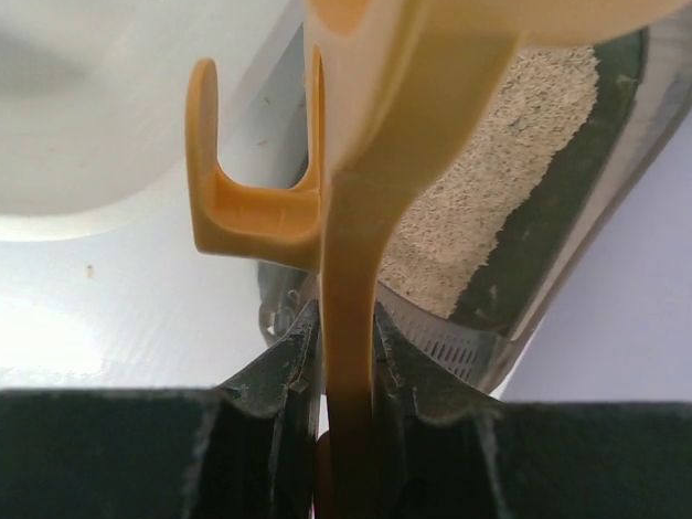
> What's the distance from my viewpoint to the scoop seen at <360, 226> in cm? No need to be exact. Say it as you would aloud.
Seven centimetres
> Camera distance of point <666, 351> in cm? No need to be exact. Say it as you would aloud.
Fifty-five centimetres
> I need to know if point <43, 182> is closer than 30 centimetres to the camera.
Yes
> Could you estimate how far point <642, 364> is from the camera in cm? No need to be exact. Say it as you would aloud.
Fifty-six centimetres
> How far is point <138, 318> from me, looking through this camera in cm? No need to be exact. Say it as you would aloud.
Twenty-three centimetres
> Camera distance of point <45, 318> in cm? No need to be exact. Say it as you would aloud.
Twenty centimetres
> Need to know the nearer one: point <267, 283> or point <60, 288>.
Point <60, 288>
